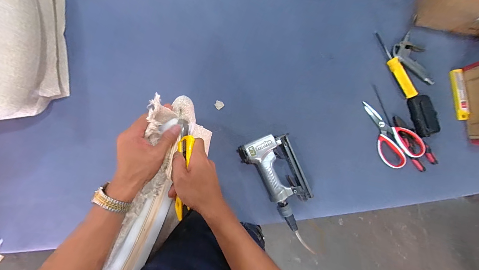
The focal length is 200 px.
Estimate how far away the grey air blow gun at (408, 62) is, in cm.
55.2
